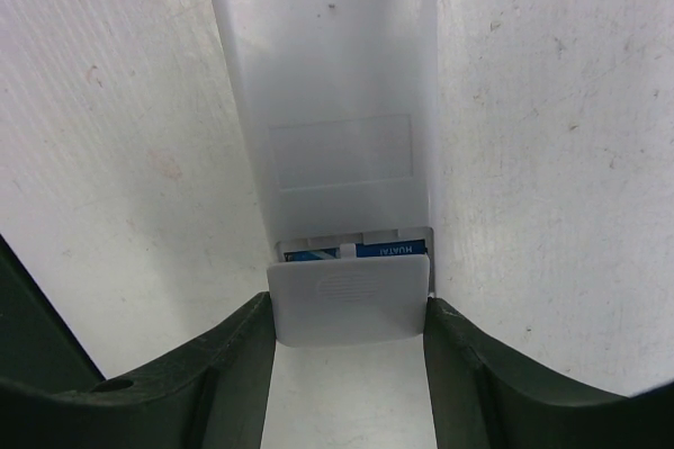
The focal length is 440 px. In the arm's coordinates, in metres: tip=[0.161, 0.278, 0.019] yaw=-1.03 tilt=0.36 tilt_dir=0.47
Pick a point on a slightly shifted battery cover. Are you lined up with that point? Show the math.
Slightly shifted battery cover: at (358, 299)
Where the gripper would land: (349, 306)
Gap right in the picture ≈ 0.002 m
Gap up in the picture ≈ 0.007 m
Picture right, in the arm's axes = (cos(yaw), sin(yaw)) = (cos(-1.03), sin(-1.03)) = (0.515, -0.857)
Picture up, in the arm's axes = (-sin(yaw), cos(yaw)) = (0.857, 0.515)
Move = gap right × picture right + gap up × picture up = 0.002 × (0.515, -0.857) + 0.007 × (0.857, 0.515) = (0.007, 0.002) m
New position = tip + move = (0.161, 0.278) + (0.007, 0.002) = (0.168, 0.280) m
Length of the move = √(0.007² + 0.002²) = 0.007 m
Lined up (within 0.02 m)? 0.007 < 0.02, so yes
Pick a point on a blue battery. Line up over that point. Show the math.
Blue battery: at (406, 247)
Where the gripper would land: (349, 306)
Gap right in the picture ≈ 0.018 m
Gap up in the picture ≈ 0.023 m
Picture right, in the arm's axes = (cos(yaw), sin(yaw)) = (cos(-1.03), sin(-1.03)) = (0.515, -0.857)
Picture up, in the arm's axes = (-sin(yaw), cos(yaw)) = (0.857, 0.515)
Move = gap right × picture right + gap up × picture up = 0.018 × (0.515, -0.857) + 0.023 × (0.857, 0.515) = (0.029, -0.004) m
New position = tip + move = (0.161, 0.278) + (0.029, -0.004) = (0.190, 0.274) m
Length of the move = √(0.029² + (-0.004)²) = 0.029 m
Lined up to begin with (within 0.02 m)? 0.029 ≥ 0.02, so no
